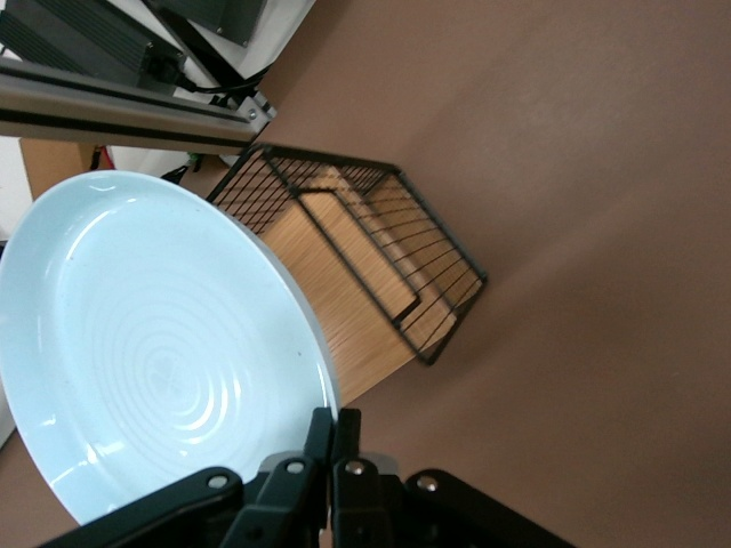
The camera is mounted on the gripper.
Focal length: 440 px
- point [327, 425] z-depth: 14.4 centimeters
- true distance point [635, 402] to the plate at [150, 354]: 43.9 centimeters
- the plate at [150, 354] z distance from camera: 20.6 centimeters
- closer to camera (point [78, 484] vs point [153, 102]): Point [78, 484]
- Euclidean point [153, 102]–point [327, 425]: 38.4 centimeters
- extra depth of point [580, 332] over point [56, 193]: 26.9 centimeters
